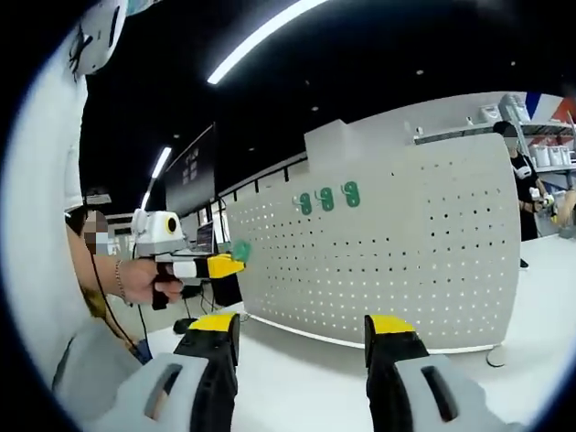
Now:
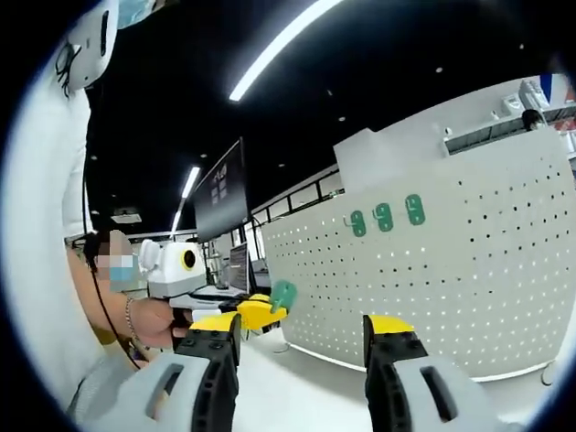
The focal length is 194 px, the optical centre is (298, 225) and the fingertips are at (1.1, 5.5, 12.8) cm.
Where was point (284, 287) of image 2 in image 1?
[242, 245]
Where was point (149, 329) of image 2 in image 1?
[135, 285]
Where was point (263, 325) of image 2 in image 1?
[225, 275]
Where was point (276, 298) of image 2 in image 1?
[236, 254]
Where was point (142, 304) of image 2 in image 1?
[130, 263]
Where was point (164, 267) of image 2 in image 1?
[152, 230]
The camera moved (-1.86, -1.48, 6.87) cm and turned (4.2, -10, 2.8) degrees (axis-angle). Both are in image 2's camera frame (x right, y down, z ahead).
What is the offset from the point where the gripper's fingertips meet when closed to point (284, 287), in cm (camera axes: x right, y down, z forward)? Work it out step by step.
In image 1: (242, 245)
Lens distortion: small
Without the rotation = (242, 245) rotated by (-4.2, 10, -2.8) degrees = (278, 260)
Shift in y = 260 - 287 = -27 px
Pixels from centre = 260 - 225 = 35 px
Depth = (focal length × move down - pixels from centre × move ahead) / shift = (194 × (-1.48) - 35 × 6.87) / (-27) = (-287.12 - 240.45) / (-27) = -527.57 / (-27) = 19.5 cm
Right of the camera ≈ -1.5 cm
Down from the camera ≈ 6.5 cm
Offset = (right, down, depth) - fingertips = (-1.5, 6.5, 19.5) - (1.1, 5.5, 12.8) = (-2.6, 1.0, 6.7) cm
Between the fingers? no
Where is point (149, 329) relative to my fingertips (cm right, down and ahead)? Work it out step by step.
In image 1: (135, 285)
Lens distortion: too large to triangulate
Estimated depth ≈ 16.2 cm
Right of the camera ≈ -18.9 cm
Down from the camera ≈ 13.2 cm
Offset = (right, down, depth) - fingertips = (-18.9, 13.2, 16.2) - (1.1, 5.5, 12.8) = (-20.0, 7.7, 3.4) cm
Between the fingers? no
